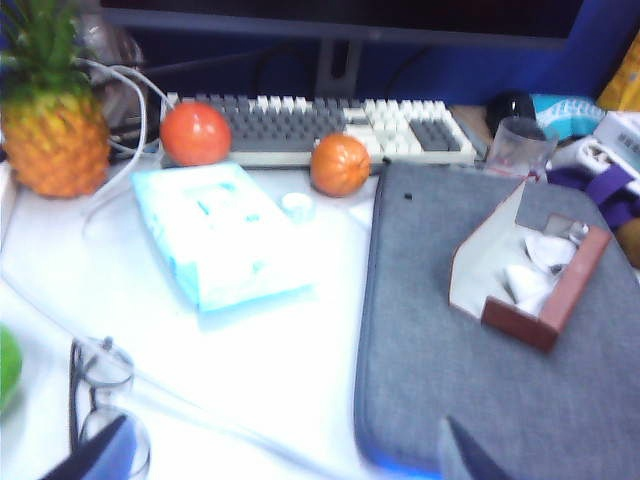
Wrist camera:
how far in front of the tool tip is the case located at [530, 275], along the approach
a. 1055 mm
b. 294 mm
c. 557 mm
b
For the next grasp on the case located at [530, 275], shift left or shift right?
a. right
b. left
a
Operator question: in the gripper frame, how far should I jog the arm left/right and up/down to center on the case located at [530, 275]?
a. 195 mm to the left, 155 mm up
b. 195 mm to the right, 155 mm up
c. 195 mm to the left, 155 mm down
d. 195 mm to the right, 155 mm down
d
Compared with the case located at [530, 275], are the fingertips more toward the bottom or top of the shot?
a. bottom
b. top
a
